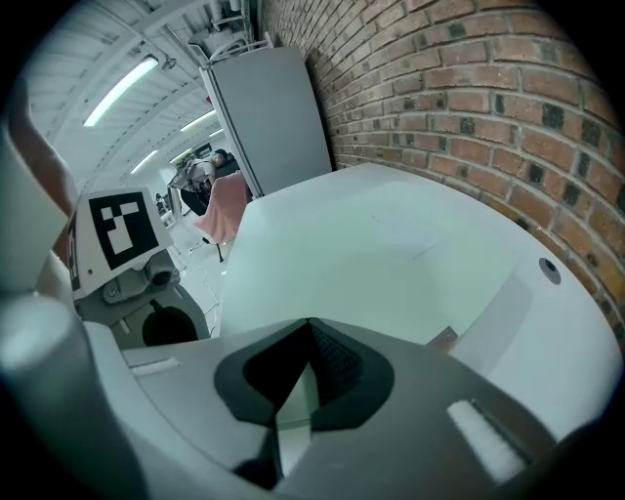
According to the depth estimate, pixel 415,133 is 33.1 cm from the camera.
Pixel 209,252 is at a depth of 199.6 cm.
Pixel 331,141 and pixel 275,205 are 73.1 cm apart.
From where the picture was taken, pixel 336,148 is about 86.2 cm away.
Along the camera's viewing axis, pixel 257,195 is 88.4 cm out.
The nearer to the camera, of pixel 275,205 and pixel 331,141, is pixel 275,205.
